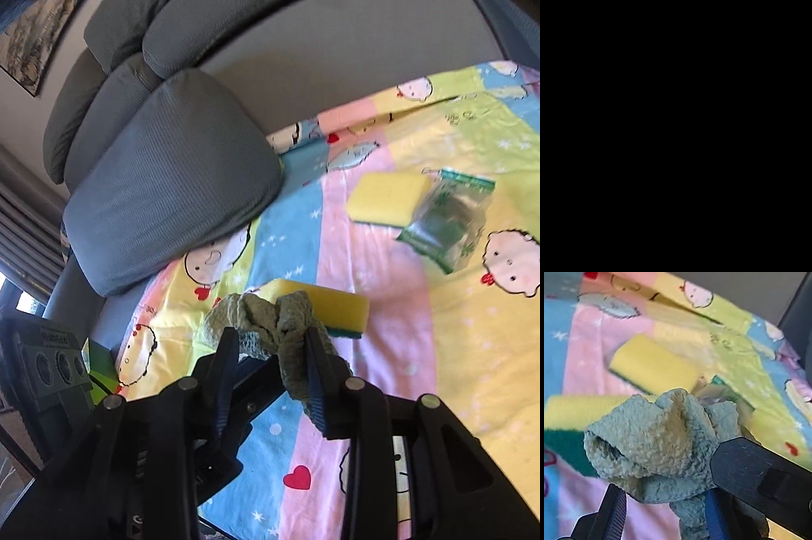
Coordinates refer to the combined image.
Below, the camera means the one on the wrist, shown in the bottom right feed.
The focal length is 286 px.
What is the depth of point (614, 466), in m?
0.104
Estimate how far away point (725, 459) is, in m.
0.091
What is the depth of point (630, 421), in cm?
10.0
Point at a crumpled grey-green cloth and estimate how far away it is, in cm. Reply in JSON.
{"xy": [656, 445], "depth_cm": 9.7}
